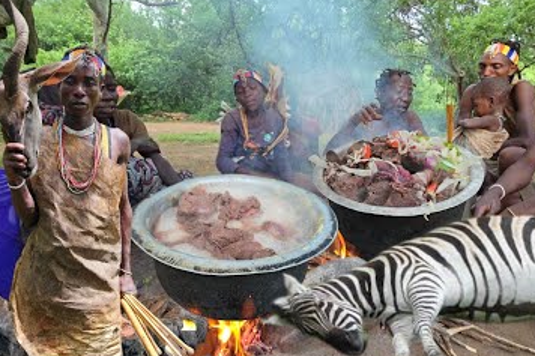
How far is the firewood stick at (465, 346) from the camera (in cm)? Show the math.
Edge pixels: (450, 337), (477, 353)
Actual size ≈ 15.4 cm
Size in pixels = √((477 − 450)² + (353 − 337)²) = 31 px
Focal length ≈ 470 px
Distance = focal length × actual size / size in pixels = 470 × 15.4 / 31 = 233.5 cm
